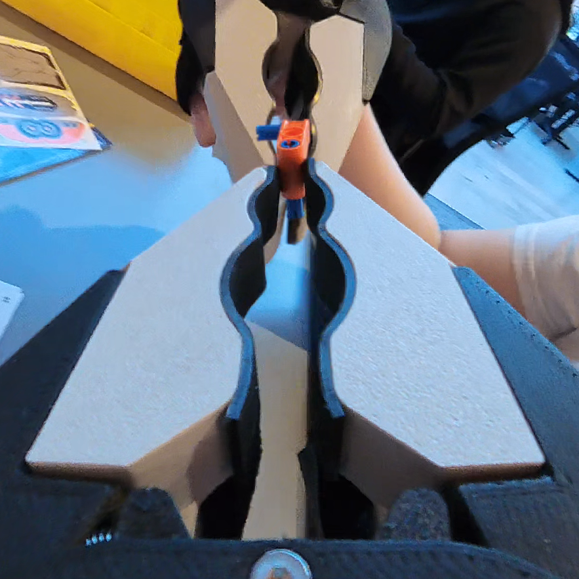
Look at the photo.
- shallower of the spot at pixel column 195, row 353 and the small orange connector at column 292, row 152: The spot at pixel column 195, row 353
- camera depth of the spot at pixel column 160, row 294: 0.09 m
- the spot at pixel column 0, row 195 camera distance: 0.36 m
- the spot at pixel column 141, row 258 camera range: 0.10 m
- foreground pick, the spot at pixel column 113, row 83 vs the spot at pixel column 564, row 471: The spot at pixel column 564, row 471
